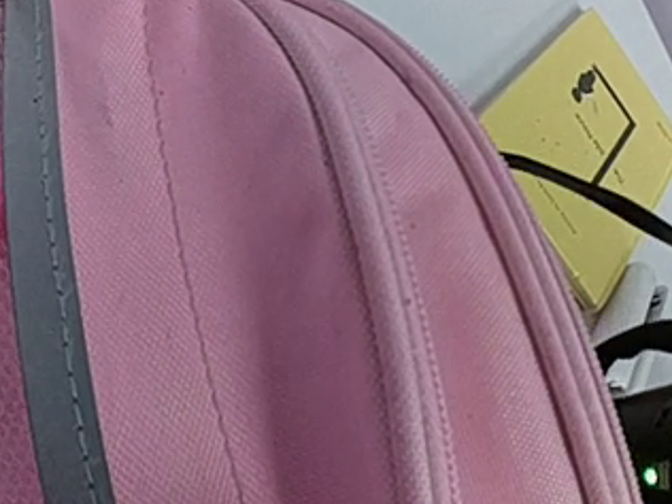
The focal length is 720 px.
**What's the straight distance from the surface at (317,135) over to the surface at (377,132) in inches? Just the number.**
0.5

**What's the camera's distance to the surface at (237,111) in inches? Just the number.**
5.3

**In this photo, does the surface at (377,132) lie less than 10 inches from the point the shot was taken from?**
Yep.

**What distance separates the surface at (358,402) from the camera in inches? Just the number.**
4.2

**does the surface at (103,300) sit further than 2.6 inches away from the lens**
Yep.

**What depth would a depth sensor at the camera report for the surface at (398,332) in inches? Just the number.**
4.1

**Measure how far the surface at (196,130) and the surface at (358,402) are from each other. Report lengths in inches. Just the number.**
2.5

